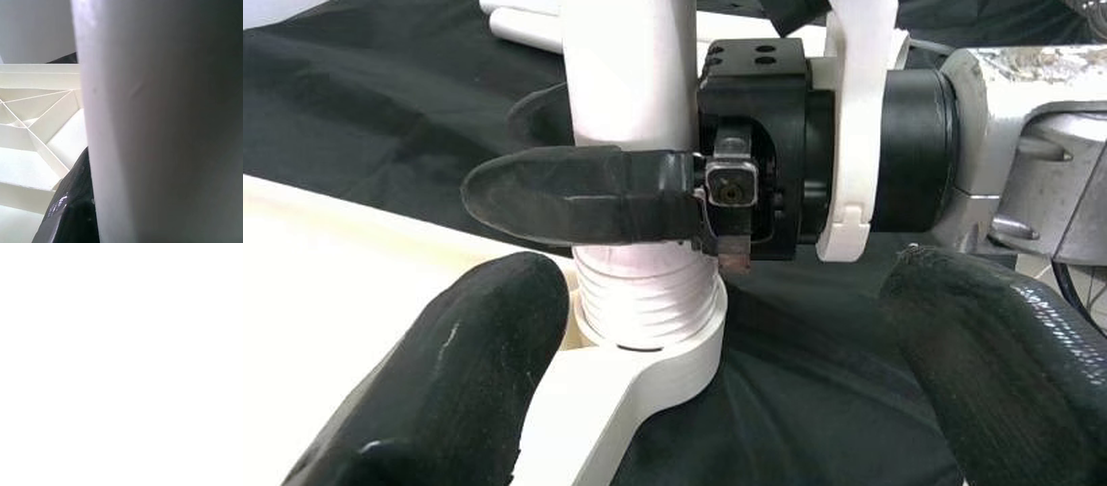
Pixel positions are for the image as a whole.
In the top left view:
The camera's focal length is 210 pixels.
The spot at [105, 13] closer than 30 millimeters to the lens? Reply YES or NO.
NO
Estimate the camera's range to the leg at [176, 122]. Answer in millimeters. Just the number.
46
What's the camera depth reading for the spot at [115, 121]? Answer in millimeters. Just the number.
53
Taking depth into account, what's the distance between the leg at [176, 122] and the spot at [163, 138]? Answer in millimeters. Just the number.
5
